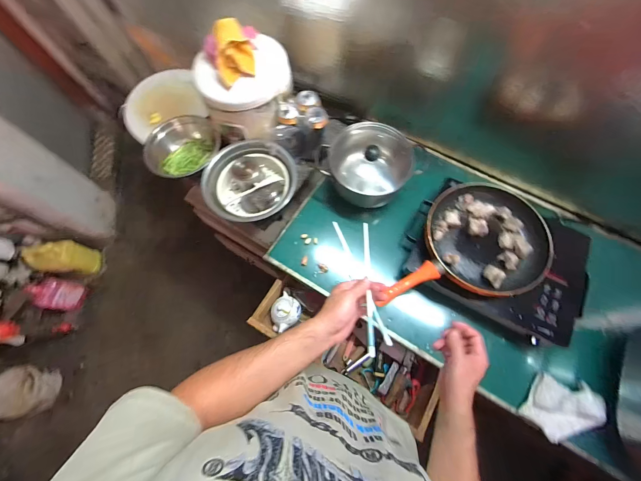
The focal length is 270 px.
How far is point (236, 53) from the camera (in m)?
0.657
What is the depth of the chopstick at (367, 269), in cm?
49.6
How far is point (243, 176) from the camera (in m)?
0.769
